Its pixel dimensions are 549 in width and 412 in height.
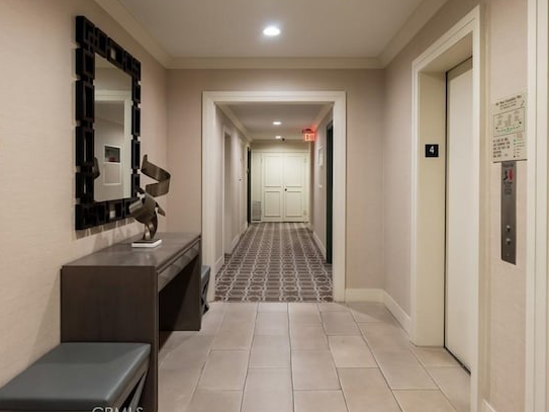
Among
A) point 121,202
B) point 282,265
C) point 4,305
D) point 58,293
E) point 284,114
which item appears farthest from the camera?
point 284,114

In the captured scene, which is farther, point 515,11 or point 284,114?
point 284,114

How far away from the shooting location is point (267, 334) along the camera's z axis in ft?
10.6

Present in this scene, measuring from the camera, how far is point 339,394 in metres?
2.30

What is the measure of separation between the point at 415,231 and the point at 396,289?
2.64ft

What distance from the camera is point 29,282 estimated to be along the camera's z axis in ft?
6.02

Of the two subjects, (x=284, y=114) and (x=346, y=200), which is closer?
(x=346, y=200)

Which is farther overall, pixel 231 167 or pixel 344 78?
pixel 231 167

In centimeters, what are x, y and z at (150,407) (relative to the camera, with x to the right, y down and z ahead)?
(-65, 105, 210)

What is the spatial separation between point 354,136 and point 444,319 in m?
1.97

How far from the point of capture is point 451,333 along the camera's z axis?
2851 millimetres

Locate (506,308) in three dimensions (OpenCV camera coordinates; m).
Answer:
(1.07, 0.47, 1.80)

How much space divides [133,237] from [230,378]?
4.29ft

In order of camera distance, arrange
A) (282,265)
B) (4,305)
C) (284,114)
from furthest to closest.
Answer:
(284,114)
(282,265)
(4,305)

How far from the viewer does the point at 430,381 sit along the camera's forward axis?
2.45 meters

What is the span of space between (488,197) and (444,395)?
1.19 metres

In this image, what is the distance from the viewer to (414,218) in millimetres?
3029

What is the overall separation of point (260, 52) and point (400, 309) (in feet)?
8.86

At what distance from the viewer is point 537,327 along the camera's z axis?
5.05 feet

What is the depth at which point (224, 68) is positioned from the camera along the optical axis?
4.04 m

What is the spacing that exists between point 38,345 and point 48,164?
87 cm

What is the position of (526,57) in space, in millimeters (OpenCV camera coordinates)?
(1061, -626, 1633)

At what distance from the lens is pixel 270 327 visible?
3.40 metres
